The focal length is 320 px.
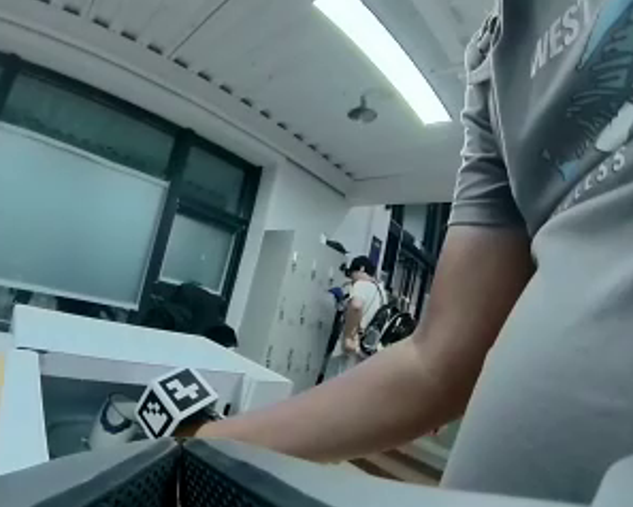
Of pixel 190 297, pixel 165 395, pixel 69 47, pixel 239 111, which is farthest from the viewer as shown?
pixel 239 111

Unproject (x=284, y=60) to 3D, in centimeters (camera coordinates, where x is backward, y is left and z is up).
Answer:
(-232.7, 14.9, 144.8)

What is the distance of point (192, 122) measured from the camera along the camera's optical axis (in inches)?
108.70

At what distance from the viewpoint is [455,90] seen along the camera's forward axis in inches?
93.50

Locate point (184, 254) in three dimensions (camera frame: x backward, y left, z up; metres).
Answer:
(-2.934, 1.243, 0.004)

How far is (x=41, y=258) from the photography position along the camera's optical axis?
189.7 centimetres

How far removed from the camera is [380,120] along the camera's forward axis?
294.2cm

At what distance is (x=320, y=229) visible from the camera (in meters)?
3.973

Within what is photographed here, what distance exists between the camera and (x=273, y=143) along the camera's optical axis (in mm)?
3240

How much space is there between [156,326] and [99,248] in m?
1.644

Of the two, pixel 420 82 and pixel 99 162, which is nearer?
pixel 420 82

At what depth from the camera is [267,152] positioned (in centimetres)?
326.3

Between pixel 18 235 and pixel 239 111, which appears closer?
pixel 18 235

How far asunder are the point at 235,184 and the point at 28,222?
2.145m

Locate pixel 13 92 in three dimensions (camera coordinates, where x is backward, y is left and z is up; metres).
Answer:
(-1.675, 2.219, 1.418)

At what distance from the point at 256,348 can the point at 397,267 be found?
3.523 m

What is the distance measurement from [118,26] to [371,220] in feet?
12.606

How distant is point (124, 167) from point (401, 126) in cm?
247.7

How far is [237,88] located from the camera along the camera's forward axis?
270.2 cm

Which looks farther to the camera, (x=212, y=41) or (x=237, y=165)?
(x=237, y=165)

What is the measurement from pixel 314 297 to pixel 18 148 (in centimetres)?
296.1

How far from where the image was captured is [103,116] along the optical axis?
90.71 inches

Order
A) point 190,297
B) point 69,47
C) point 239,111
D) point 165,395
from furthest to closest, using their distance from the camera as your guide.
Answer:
point 239,111 → point 69,47 → point 190,297 → point 165,395
